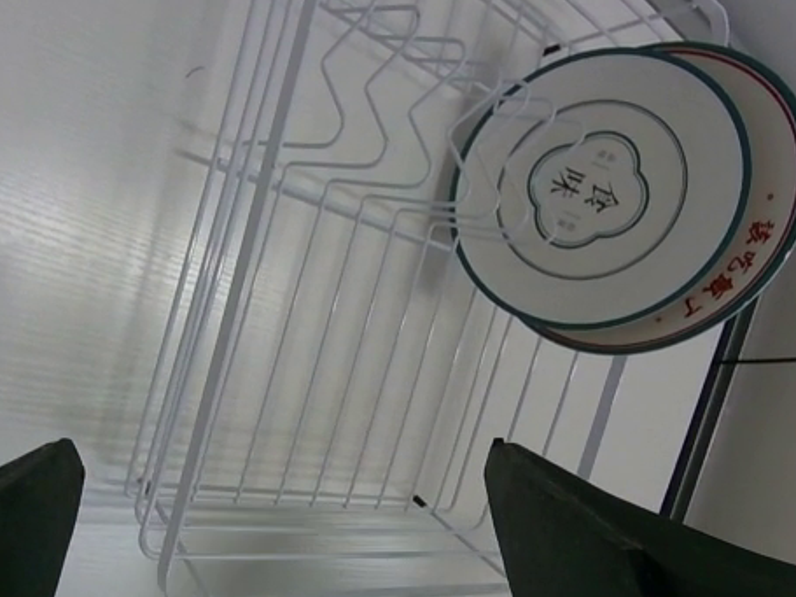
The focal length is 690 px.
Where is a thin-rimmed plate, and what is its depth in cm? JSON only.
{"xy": [602, 179], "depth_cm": 43.6}
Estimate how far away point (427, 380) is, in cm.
52.5
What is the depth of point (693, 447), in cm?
96.8
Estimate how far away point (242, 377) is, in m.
0.431
